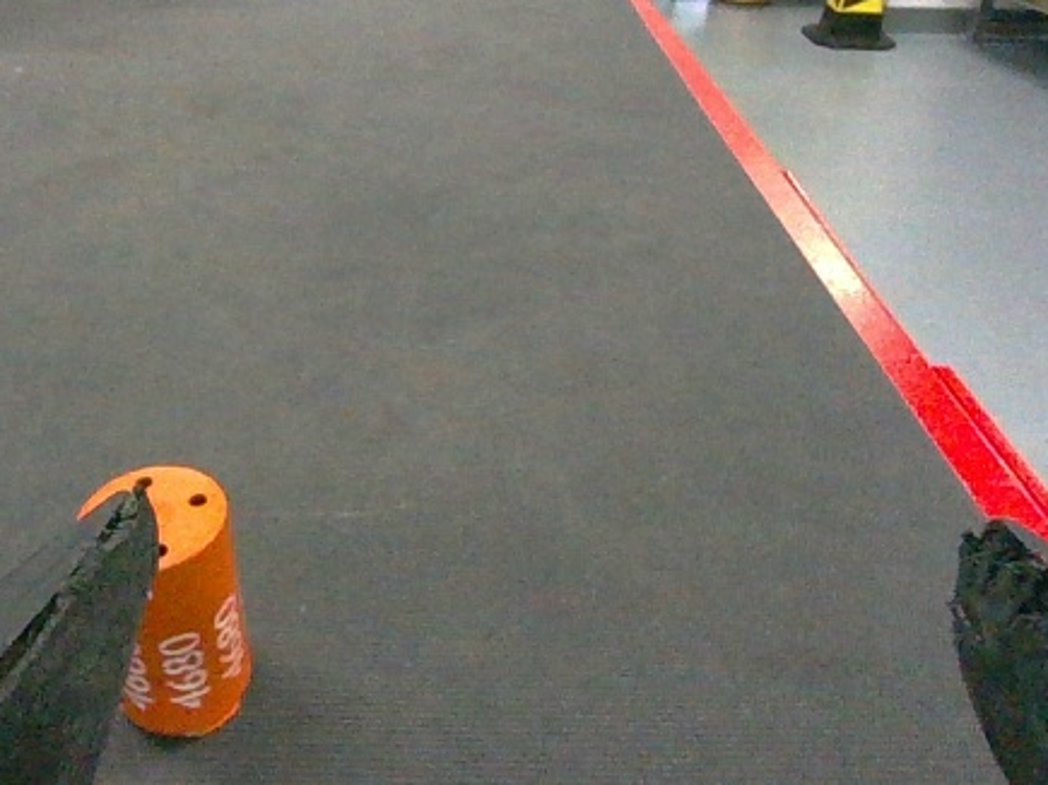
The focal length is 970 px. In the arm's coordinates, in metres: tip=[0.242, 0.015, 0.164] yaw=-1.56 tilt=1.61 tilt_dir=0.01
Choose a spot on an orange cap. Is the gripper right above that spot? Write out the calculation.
Orange cap: at (189, 670)
Going straight down, the gripper lands: below the image
Gap right in the image ≈ -0.088 m
Gap up in the image ≈ 0.128 m
Image right, in the arm's axes = (cos(yaw), sin(yaw)) = (cos(-1.56), sin(-1.56)) = (0.011, -1.000)
Image up, in the arm's axes = (-sin(yaw), cos(yaw)) = (1.000, 0.011)
Move = gap right · image right + gap up · image up = -0.088 · (0.011, -1.000) + 0.128 · (1.000, 0.011) = (0.127, 0.089) m
Target = tip + move = (0.242, 0.015) + (0.127, 0.089) = (0.369, 0.104) m
Distance to move = √(0.127² + 0.089²) = 0.155 m
Lined up (within 0.02 m)? 0.155 ≥ 0.02, so no
